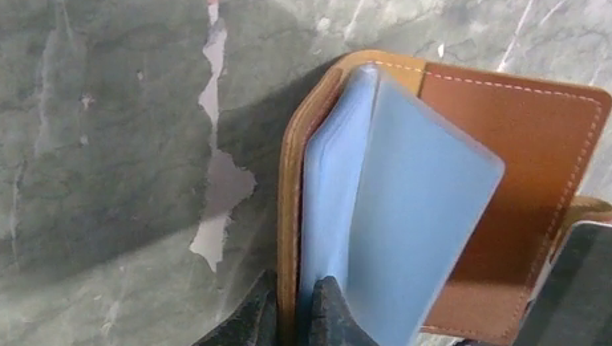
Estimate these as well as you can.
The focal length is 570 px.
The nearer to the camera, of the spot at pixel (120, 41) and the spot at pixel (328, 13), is the spot at pixel (120, 41).
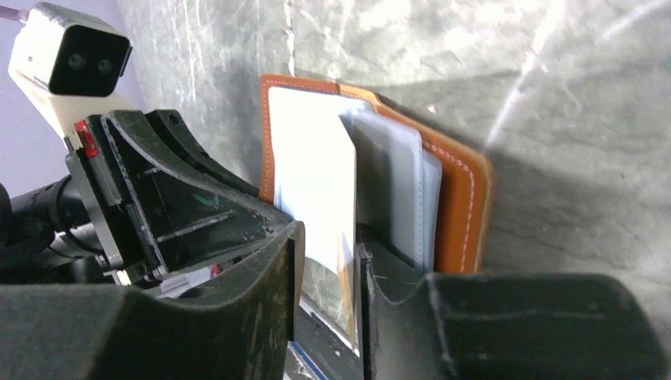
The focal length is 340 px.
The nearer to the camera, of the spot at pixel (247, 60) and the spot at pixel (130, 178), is the spot at pixel (130, 178).
